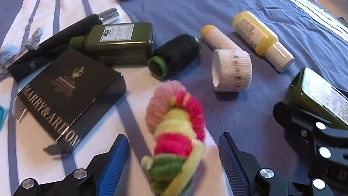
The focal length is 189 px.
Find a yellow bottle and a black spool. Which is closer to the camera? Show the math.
Yellow bottle: at (262, 39), depth ≈ 18.0 cm
Black spool: at (175, 55), depth ≈ 15.5 cm
Compare the depths: 15.5 < 18.0
Answer: black spool
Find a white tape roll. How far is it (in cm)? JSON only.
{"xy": [231, 70], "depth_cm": 13.2}
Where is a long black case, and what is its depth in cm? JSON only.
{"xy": [62, 42], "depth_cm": 16.4}
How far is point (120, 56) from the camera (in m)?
0.17
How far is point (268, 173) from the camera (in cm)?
7.0
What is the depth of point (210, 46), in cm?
19.4
